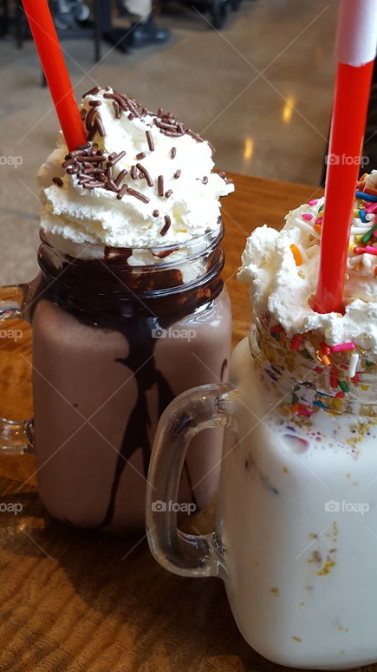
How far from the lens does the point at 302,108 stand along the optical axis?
3568 mm

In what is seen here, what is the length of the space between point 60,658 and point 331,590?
0.20 meters

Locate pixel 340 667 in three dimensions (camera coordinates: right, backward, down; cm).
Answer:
(10, -59, 23)

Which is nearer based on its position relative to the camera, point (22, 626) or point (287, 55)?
point (22, 626)

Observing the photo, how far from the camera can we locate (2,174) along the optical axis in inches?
111

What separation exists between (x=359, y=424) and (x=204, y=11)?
489cm

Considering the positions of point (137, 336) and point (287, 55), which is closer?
point (137, 336)

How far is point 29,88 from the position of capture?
3558 mm

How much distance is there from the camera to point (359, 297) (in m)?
0.48

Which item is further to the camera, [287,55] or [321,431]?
[287,55]

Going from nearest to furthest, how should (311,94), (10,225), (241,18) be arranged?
(10,225) < (311,94) < (241,18)

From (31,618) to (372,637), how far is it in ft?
0.80

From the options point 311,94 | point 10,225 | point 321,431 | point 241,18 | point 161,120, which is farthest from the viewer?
point 241,18

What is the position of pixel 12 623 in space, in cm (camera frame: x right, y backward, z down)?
(-13, -62, 21)

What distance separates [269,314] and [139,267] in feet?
0.38

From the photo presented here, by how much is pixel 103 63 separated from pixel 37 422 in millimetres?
3593

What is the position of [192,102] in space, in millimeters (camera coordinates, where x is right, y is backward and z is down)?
(18, -3505, -992)

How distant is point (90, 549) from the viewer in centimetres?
68

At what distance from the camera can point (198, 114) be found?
3.37 m

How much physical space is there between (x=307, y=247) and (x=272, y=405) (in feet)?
0.33

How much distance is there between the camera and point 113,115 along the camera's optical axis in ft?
1.92

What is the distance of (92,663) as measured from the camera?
23.4 inches

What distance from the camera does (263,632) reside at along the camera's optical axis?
569 millimetres
